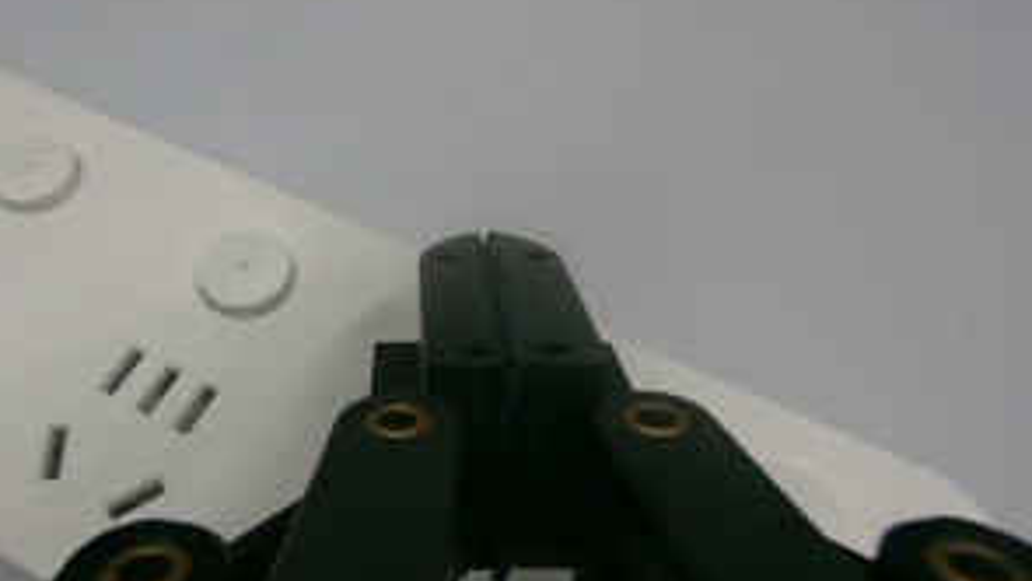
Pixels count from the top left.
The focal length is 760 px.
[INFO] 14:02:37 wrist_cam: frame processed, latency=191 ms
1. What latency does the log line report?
191 ms
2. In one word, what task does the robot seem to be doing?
Pressing
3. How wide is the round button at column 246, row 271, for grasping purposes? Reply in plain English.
It measures about 0.6 in.
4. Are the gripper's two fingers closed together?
Yes, the two fingers are pressed together.
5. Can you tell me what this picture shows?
A closed black robotic gripper is held over a white power strip with round buttons and socket slots, lying on a plain pale grey surface.
